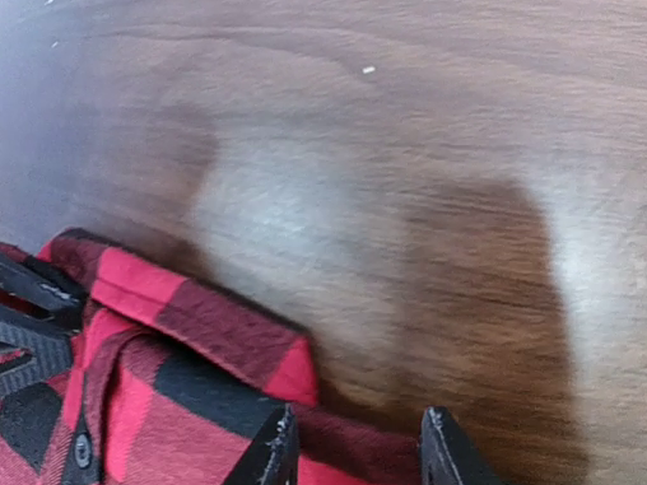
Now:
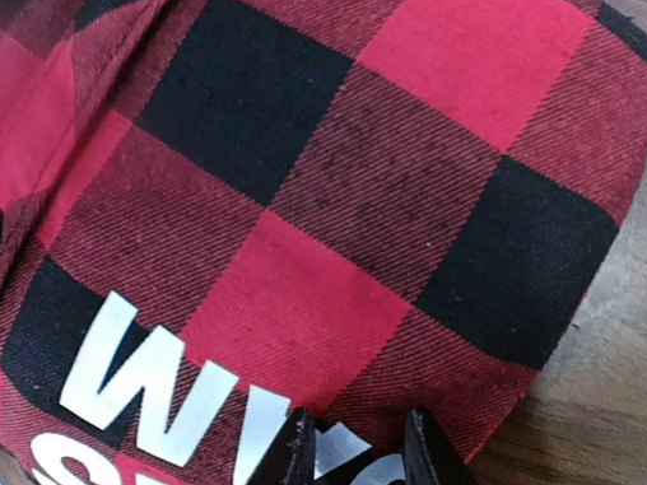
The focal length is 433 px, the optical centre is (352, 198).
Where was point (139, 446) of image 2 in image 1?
out of view
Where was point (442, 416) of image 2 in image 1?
on the gripper
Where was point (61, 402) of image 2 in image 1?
out of view
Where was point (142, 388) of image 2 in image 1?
out of view
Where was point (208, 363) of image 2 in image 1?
out of view
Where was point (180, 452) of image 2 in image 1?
out of view
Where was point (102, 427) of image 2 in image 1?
out of view
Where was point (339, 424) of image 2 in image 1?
out of view
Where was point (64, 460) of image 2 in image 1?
out of view
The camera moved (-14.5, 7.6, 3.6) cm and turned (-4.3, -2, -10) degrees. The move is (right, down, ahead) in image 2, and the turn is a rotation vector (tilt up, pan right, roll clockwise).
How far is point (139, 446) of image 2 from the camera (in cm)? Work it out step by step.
In image 1: out of view, so can't triangulate
Depth ≈ 9.0 cm
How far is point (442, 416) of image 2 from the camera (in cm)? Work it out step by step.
In image 1: it moves with the camera, so can't triangulate
Depth ≈ 8.9 cm
